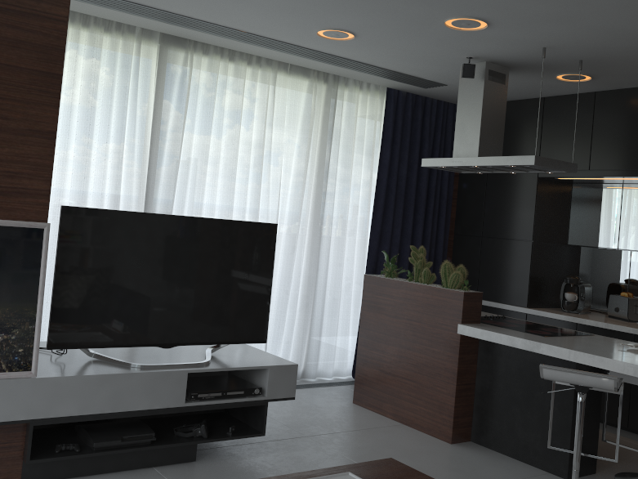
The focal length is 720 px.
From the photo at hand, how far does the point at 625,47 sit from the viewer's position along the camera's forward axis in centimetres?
427

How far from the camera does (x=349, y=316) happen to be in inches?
247

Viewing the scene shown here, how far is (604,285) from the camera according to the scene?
6.19 metres

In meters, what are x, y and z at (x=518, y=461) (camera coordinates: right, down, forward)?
(1.20, 1.33, 4.36)

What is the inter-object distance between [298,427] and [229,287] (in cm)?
117

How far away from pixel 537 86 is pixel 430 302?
207cm

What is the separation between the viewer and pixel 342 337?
6.28 meters

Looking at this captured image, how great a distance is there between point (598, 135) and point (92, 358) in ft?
13.2

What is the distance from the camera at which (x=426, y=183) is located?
21.6 ft

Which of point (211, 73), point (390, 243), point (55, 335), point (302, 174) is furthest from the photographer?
point (390, 243)

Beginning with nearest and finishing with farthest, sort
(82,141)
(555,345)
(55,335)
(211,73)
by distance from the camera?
(55,335) < (555,345) < (82,141) < (211,73)

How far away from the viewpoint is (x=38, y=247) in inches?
133

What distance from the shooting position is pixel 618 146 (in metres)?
5.39

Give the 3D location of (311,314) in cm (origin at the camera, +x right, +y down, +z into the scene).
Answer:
(-6, 62, 609)

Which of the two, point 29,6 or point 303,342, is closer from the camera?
point 29,6

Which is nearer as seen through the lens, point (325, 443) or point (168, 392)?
point (168, 392)

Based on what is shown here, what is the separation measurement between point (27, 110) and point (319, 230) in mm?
3055

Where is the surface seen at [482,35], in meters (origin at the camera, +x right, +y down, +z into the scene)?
(1.00, -1.25, 4.33)

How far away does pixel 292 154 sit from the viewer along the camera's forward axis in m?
5.84

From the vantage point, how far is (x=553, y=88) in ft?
18.5

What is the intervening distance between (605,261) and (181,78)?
152 inches

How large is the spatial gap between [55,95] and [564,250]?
4517 millimetres

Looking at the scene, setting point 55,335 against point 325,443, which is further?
point 325,443
